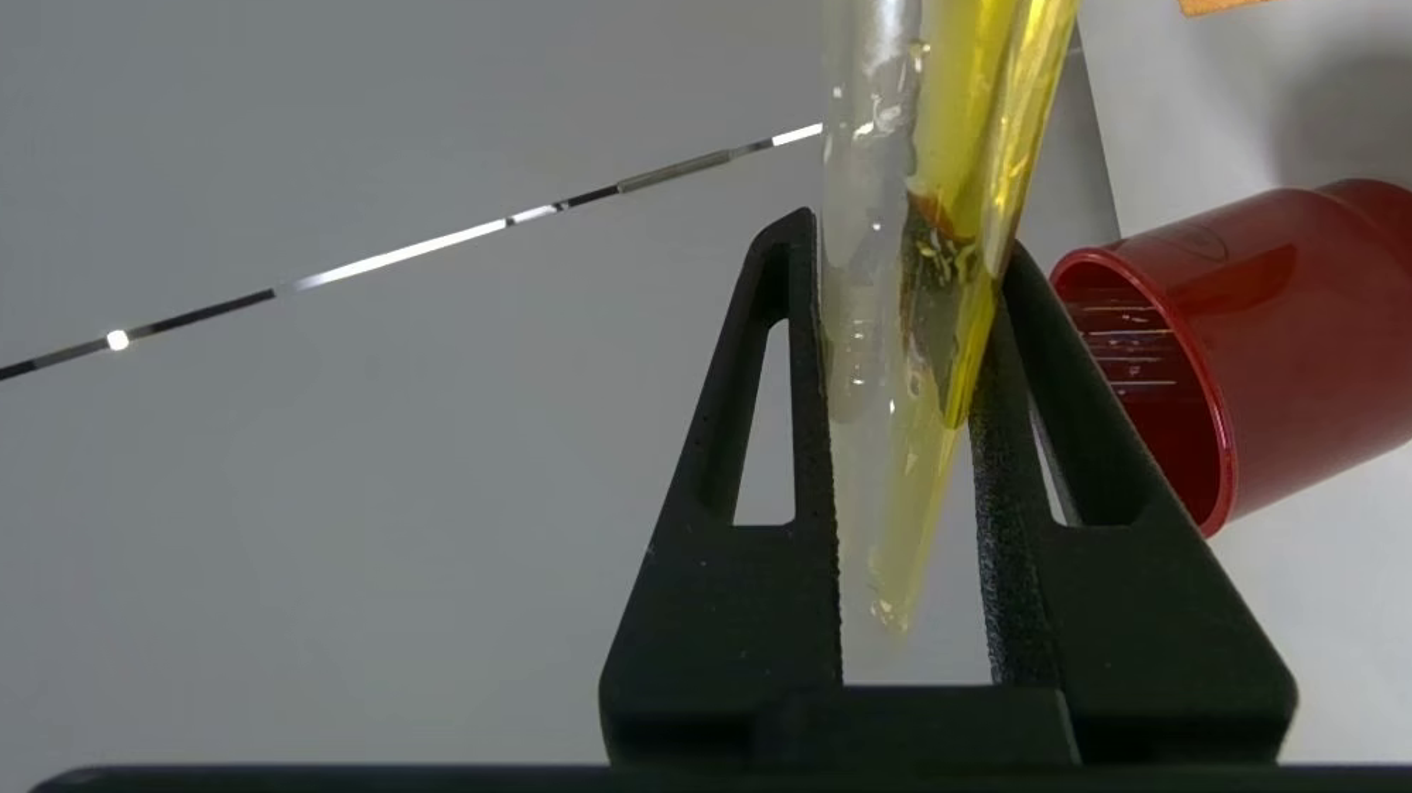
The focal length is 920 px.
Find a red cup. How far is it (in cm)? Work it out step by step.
Location: (1285, 317)
Edges: (1234, 204), (1356, 462)
Size in pixels = sqrt((1356 - 1234)^2 + (462 - 204)^2) = 285 px
Real size: about 7.3 cm
Distance = focal length * real size / size in pixels = 920 * 7.3 / 285 = 23.6 cm
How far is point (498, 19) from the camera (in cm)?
33.5
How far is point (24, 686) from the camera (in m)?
0.330
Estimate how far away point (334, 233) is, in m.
0.333
